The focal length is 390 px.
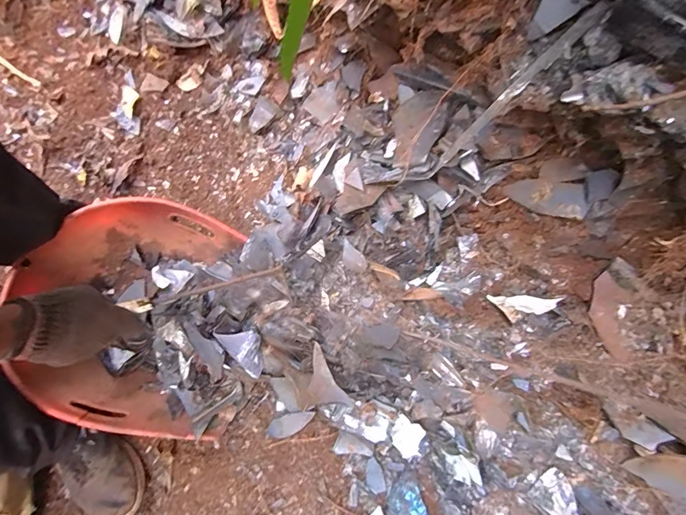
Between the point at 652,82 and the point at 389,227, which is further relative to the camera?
the point at 389,227

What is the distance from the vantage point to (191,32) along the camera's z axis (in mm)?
855

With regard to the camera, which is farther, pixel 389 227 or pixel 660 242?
pixel 389 227

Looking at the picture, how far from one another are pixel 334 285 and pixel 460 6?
0.51 metres

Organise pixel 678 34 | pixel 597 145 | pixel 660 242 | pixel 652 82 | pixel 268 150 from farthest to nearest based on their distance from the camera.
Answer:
pixel 268 150
pixel 597 145
pixel 660 242
pixel 652 82
pixel 678 34

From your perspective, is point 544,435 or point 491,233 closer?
point 544,435

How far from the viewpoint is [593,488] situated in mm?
509

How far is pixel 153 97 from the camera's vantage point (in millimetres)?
893

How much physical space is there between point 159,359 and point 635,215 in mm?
839

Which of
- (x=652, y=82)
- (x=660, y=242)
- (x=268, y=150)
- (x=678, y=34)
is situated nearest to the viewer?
(x=678, y=34)

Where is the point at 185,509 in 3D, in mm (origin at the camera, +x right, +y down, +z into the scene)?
(-263, 421, 636)

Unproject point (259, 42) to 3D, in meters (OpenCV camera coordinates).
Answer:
(-0.184, -0.471, 0.856)

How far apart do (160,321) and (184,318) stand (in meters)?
0.06

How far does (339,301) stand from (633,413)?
0.44 metres

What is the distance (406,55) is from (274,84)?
0.31 metres

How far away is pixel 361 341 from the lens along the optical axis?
61.0cm

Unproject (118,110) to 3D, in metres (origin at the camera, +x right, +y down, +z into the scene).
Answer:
(-0.519, -0.338, 0.896)

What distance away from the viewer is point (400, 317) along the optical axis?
668 millimetres

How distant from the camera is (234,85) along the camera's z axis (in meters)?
0.87

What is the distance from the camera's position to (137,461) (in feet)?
2.16

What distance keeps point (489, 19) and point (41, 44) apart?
1.03 metres

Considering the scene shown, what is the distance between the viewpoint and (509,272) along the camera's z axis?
0.64 metres

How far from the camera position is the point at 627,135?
1.679ft
